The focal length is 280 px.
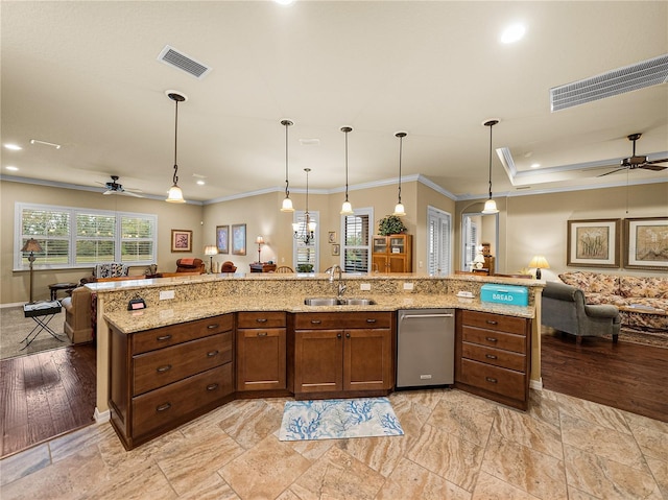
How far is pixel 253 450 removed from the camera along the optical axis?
6.69 ft

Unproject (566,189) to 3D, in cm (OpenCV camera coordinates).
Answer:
(541, -141, 648)

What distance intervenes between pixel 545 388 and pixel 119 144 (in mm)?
6430

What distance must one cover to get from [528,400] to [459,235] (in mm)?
6044

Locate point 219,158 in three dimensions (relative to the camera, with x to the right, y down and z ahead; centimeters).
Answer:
(-201, -161, 489)

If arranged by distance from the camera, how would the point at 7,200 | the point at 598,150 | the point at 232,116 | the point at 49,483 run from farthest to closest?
1. the point at 7,200
2. the point at 598,150
3. the point at 232,116
4. the point at 49,483

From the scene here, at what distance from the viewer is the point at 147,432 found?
208 cm

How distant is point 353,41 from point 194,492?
125 inches

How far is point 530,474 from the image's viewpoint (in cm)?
183

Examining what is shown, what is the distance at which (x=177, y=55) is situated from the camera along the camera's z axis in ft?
7.16

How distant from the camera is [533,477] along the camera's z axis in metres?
1.81

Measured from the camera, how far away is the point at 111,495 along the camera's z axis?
1.66 m

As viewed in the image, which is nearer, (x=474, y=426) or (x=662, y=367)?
(x=474, y=426)

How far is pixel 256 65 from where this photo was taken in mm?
2311

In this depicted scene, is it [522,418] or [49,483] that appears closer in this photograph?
[49,483]

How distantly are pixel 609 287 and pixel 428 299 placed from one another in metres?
5.20

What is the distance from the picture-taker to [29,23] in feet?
6.23

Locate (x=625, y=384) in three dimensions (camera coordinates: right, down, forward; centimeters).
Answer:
(316, 146, 302)

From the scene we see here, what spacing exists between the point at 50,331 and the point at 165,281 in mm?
3436

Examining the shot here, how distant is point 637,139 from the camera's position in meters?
3.75

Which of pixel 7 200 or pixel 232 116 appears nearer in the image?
pixel 232 116

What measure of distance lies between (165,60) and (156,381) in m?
2.52

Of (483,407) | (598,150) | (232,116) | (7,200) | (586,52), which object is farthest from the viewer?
(7,200)
